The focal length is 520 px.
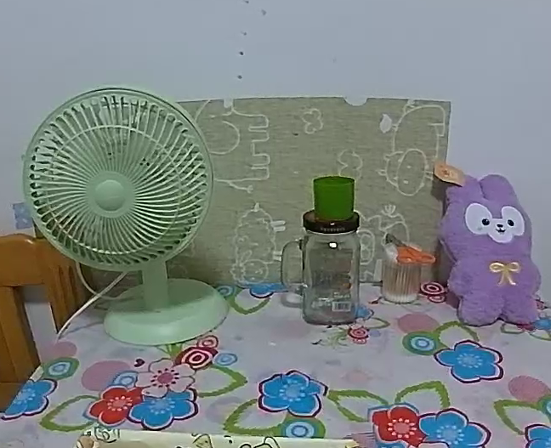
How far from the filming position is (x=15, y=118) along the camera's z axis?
2.429ft

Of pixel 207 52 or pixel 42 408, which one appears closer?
pixel 42 408

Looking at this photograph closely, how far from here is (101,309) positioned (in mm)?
738

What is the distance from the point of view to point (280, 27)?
70.3 centimetres

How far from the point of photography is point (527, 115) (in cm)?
72.3

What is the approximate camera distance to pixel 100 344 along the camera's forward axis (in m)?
0.644

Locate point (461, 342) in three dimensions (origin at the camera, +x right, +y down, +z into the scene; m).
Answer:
(0.235, 0.143, 0.617)

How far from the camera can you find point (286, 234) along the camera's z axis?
793mm

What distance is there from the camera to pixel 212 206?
2.575 feet

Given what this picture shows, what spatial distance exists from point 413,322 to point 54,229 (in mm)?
467

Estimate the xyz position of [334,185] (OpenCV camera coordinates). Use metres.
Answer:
(0.072, -0.047, 0.638)

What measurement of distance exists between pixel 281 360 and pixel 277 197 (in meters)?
0.267

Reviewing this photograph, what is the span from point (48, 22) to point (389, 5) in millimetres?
492

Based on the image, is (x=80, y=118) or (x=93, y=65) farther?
(x=93, y=65)

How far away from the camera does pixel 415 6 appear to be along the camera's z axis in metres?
0.685

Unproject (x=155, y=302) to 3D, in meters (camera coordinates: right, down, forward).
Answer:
(-0.163, 0.104, 0.691)

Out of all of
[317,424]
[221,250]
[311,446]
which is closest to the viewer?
[311,446]

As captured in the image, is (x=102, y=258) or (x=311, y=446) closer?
(x=311, y=446)

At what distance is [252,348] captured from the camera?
0.626 m

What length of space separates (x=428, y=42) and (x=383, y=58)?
0.230ft

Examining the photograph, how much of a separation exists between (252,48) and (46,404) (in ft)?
1.752

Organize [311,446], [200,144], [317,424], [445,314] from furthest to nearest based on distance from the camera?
1. [445,314]
2. [200,144]
3. [317,424]
4. [311,446]

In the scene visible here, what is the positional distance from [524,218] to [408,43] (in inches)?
11.66
